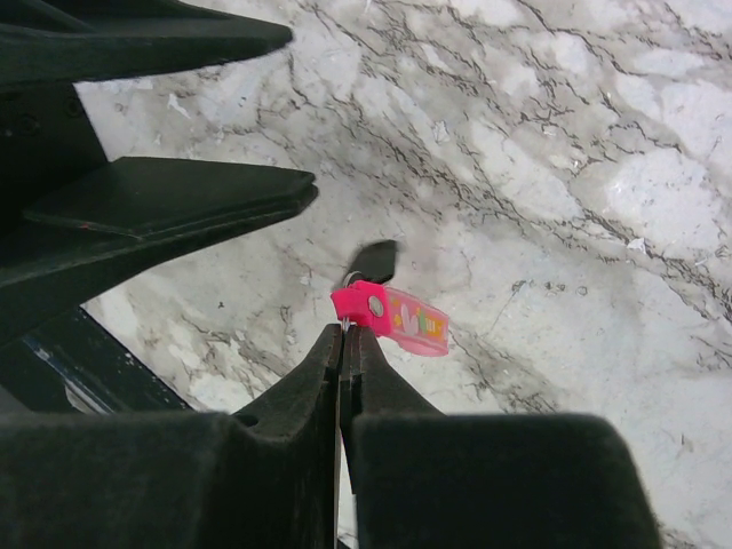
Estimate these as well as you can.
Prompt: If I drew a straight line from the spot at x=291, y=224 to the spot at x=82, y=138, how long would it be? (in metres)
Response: 0.149 meters

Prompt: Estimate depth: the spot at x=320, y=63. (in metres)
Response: 0.243 meters

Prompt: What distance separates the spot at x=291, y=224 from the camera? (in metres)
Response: 0.279 meters

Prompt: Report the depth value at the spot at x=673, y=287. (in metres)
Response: 0.246 meters

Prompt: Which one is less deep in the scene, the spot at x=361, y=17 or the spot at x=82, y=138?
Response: the spot at x=82, y=138

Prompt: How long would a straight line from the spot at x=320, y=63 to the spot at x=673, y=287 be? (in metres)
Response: 0.229 meters

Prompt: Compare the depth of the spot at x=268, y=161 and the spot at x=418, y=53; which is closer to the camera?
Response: the spot at x=418, y=53

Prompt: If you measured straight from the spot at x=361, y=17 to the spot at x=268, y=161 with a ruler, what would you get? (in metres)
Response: 0.094 meters

